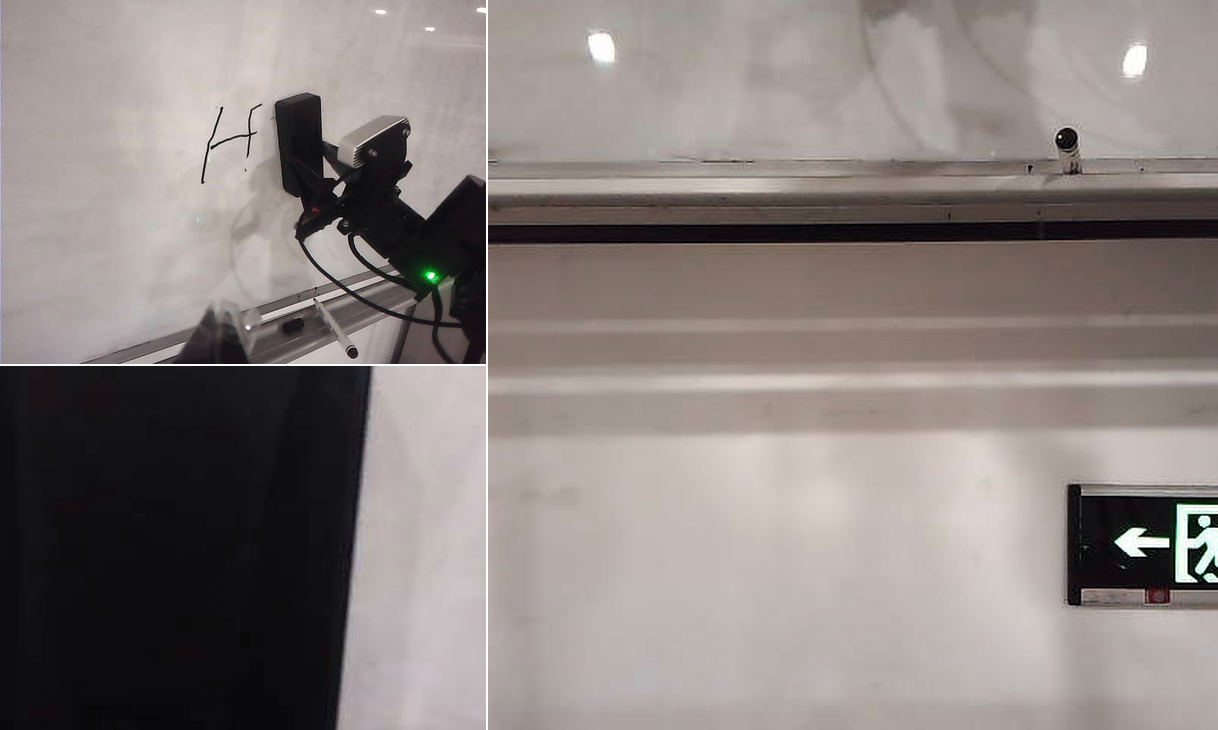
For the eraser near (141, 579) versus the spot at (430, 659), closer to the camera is the eraser near (141, 579).
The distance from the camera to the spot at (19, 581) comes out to 0.092 meters.
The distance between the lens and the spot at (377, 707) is 0.119 meters.
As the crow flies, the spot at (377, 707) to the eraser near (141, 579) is 0.045 meters.
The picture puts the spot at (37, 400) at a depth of 0.090 meters.
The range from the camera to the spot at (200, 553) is 0.091 meters.
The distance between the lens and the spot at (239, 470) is 0.090 meters.
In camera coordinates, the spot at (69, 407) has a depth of 0.090 meters.
